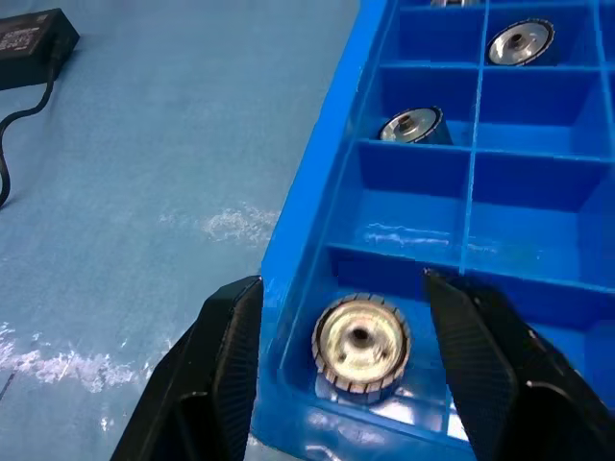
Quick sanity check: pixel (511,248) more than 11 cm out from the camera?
yep

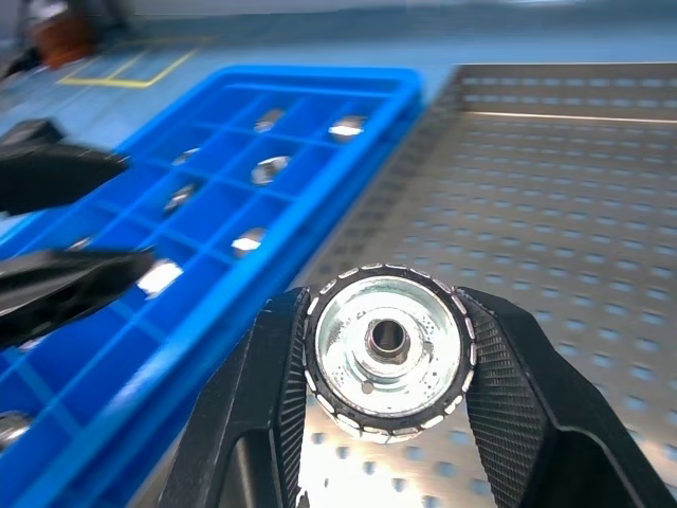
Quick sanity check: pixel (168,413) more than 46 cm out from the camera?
nope

